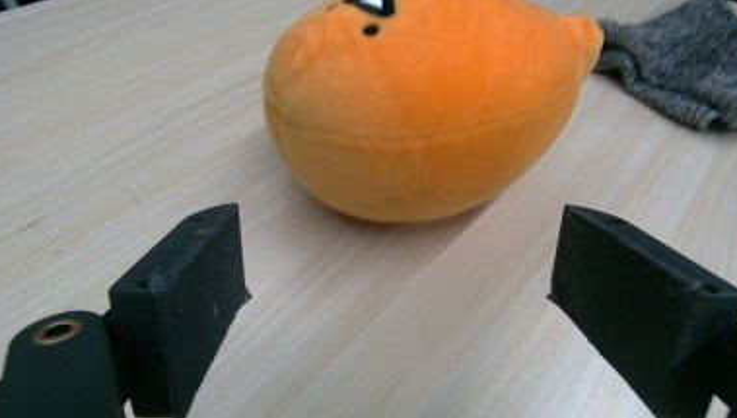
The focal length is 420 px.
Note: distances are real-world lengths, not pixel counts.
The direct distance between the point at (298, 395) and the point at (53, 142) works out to 22 centimeters.
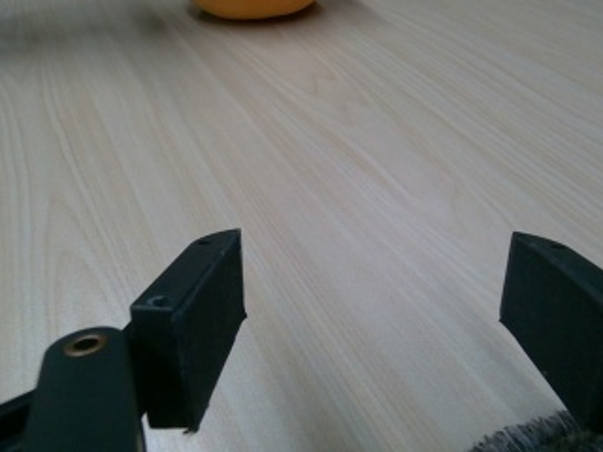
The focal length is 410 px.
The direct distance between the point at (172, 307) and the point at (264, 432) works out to 9 centimeters.
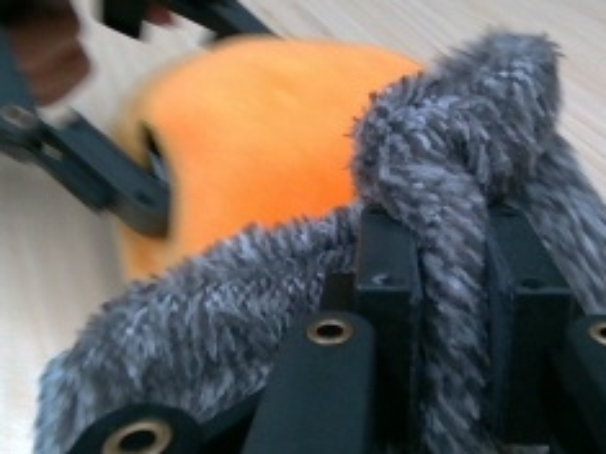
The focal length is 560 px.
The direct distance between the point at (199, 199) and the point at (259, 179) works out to 2 centimeters.
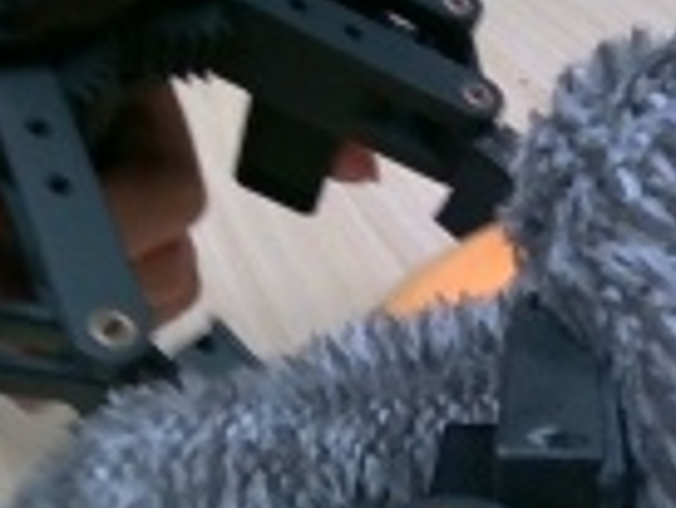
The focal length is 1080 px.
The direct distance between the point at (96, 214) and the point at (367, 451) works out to 8 centimeters.
